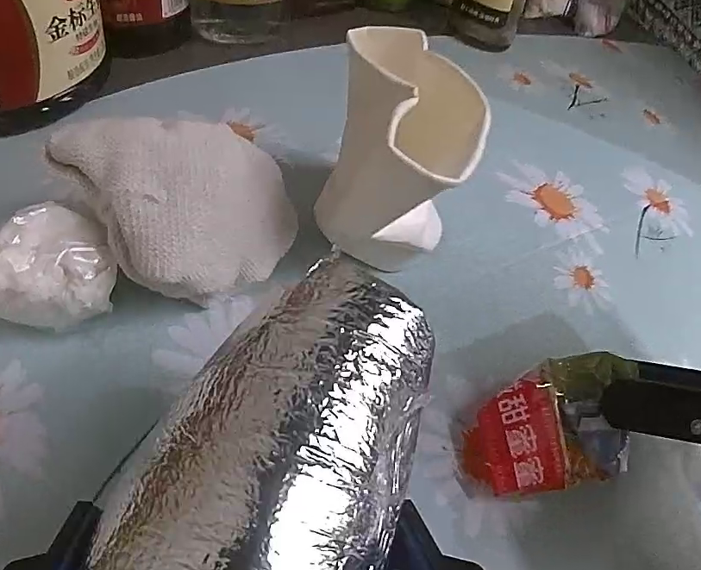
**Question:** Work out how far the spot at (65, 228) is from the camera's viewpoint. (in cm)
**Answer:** Approximately 16.4cm

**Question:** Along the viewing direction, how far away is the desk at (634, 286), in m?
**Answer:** Approximately 0.267m

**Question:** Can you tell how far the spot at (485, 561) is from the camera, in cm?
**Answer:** Approximately 16.8cm

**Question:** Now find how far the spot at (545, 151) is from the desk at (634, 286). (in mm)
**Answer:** Approximately 102mm

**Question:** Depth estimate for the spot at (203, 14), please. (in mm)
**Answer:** Approximately 301mm

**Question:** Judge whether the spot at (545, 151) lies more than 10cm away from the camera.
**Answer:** Yes

